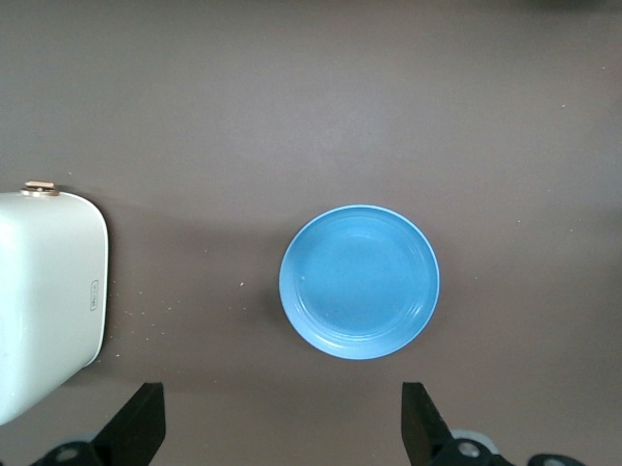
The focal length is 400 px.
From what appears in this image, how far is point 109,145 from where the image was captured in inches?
19.76

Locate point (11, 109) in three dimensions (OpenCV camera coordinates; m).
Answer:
(-0.371, -0.153, 0.496)

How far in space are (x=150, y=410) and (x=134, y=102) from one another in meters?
0.452

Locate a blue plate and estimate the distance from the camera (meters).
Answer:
(358,281), 0.519 meters

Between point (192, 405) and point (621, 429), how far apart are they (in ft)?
1.953

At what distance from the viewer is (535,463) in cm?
9.7

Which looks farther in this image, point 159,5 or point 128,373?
point 128,373

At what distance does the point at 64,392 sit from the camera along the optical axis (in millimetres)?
550

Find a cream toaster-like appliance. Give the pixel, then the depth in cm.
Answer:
[36, 298], 38.1 cm

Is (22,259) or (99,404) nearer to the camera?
(22,259)

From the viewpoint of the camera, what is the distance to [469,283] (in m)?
0.524

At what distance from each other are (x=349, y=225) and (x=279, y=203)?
0.302ft

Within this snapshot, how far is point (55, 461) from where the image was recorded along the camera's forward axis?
9.9 centimetres

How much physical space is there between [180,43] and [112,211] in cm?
22.5

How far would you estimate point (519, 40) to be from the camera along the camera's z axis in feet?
1.582

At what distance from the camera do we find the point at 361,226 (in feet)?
1.657

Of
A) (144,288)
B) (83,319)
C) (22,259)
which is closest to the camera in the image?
(22,259)

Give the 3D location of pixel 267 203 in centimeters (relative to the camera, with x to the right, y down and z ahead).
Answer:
(-5.5, -3.7, 51.2)

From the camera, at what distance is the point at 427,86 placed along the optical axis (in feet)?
1.609
